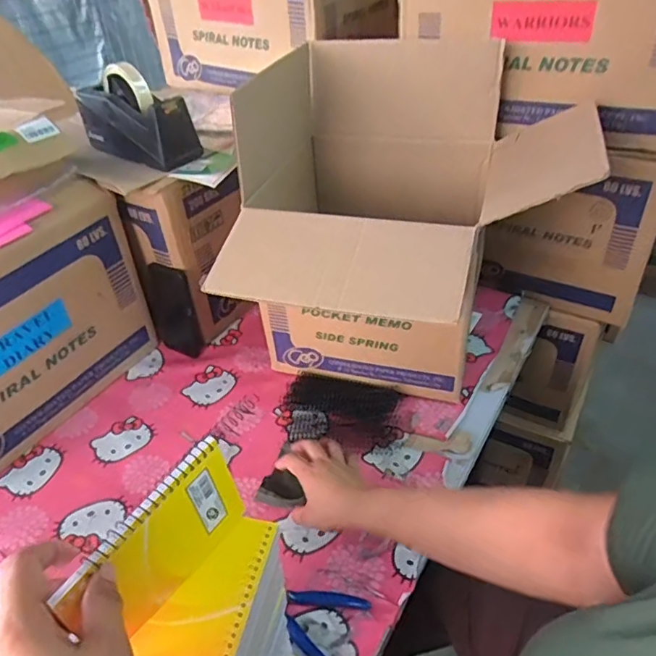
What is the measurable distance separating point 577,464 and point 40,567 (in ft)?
4.72

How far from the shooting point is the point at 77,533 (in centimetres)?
67.1

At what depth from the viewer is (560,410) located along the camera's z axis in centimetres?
109.8

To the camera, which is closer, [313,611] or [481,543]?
[481,543]

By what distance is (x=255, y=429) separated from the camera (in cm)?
78.8

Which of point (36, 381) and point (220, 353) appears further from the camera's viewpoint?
point (220, 353)

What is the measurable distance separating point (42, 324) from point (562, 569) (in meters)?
0.68

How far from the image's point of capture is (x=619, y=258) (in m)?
0.87

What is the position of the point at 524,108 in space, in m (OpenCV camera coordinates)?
(0.300, -0.335, 0.818)

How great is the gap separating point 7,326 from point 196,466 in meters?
0.47

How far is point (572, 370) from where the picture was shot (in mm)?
1040

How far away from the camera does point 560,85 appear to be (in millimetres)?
774

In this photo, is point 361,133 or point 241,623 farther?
point 361,133

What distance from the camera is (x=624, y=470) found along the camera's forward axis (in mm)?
1446

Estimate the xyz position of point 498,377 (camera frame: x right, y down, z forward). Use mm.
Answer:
(265, 77, 835)

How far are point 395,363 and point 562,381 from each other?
462mm

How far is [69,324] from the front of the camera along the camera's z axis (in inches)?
30.17

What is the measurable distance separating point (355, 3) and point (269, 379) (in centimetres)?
70.6

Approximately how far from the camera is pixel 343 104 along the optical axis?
853mm

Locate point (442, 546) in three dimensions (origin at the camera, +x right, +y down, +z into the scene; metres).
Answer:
(0.108, 0.205, 0.504)

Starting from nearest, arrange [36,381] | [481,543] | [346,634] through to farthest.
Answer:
[481,543] → [346,634] → [36,381]

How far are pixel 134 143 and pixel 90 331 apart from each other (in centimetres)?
28.5

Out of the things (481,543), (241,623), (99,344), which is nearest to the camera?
(241,623)
